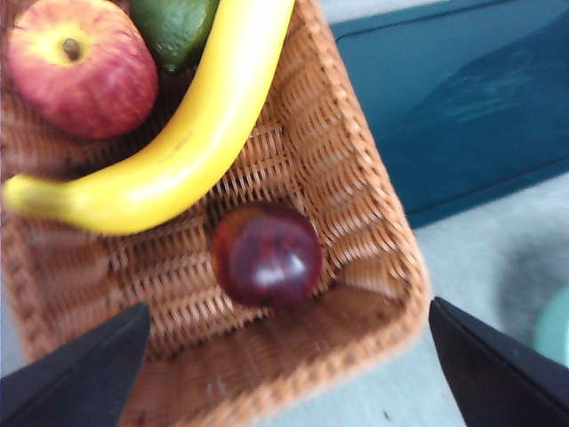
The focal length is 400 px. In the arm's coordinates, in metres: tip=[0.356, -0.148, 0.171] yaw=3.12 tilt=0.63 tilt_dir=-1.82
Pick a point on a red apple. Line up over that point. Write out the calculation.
Red apple: pixel (80, 67)
Going straight down, the gripper lands at: (265, 313)
Error right in the image ≈ -0.094 m
Error up in the image ≈ 0.116 m
Image right, in the arm's axes = (cos(yaw), sin(yaw)) = (cos(3.12), sin(3.12)) = (-1.000, 0.022)
Image up, in the arm's axes = (-sin(yaw), cos(yaw)) = (-0.022, -1.000)
Move = error right * image right + error up * image up = -0.094 * (-1.000, 0.022) + 0.116 * (-0.022, -1.000) = (0.091, -0.118) m
New position = tip + move = (0.356, -0.148) + (0.091, -0.118) = (0.447, -0.266) m
Length of the move = sqrt(0.091^2 + (-0.118)^2) = 0.149 m
Lined up before moving (within 0.02 m)? 0.149 >= 0.02, so no
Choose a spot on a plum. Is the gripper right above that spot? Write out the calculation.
Plum: pixel (265, 254)
Going straight down, the gripper lands at: (265, 313)
Error right in the image ≈ -0.002 m
Error up in the image ≈ 0.028 m
Image right, in the arm's axes = (cos(yaw), sin(yaw)) = (cos(3.12), sin(3.12)) = (-1.000, 0.022)
Image up, in the arm's axes = (-sin(yaw), cos(yaw)) = (-0.022, -1.000)
Move = error right * image right + error up * image up = -0.002 * (-1.000, 0.022) + 0.028 * (-0.022, -1.000) = (0.001, -0.028) m
New position = tip + move = (0.356, -0.148) + (0.001, -0.028) = (0.357, -0.176) m
Length of the move = sqrt(0.001^2 + (-0.028)^2) = 0.028 m
Lined up (within 0.02 m)? 0.028 >= 0.02, so no
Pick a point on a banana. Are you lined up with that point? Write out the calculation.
Banana: pixel (177, 152)
Going straight down, the gripper lands at: (265, 313)
Error right in the image ≈ -0.050 m
Error up in the image ≈ 0.086 m
Image right, in the arm's axes = (cos(yaw), sin(yaw)) = (cos(3.12), sin(3.12)) = (-1.000, 0.022)
Image up, in the arm's axes = (-sin(yaw), cos(yaw)) = (-0.022, -1.000)
Move = error right * image right + error up * image up = -0.050 * (-1.000, 0.022) + 0.086 * (-0.022, -1.000) = (0.048, -0.087) m
New position = tip + move = (0.356, -0.148) + (0.048, -0.087) = (0.404, -0.235) m
Length of the move = sqrt(0.048^2 + (-0.087)^2) = 0.099 m
Lined up (within 0.02 m)? 0.099 >= 0.02, so no
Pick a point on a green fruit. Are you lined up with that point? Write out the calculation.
Green fruit: pixel (177, 28)
Going straight down, the gripper lands at: (265, 313)
Error right in the image ≈ -0.053 m
Error up in the image ≈ 0.158 m
Image right, in the arm's axes = (cos(yaw), sin(yaw)) = (cos(3.12), sin(3.12)) = (-1.000, 0.022)
Image up, in the arm's axes = (-sin(yaw), cos(yaw)) = (-0.022, -1.000)
Move = error right * image right + error up * image up = -0.053 * (-1.000, 0.022) + 0.158 * (-0.022, -1.000) = (0.050, -0.159) m
New position = tip + move = (0.356, -0.148) + (0.050, -0.159) = (0.406, -0.307) m
Length of the move = sqrt(0.050^2 + (-0.159)^2) = 0.167 m
Lined up (within 0.02 m)? 0.167 >= 0.02, so no
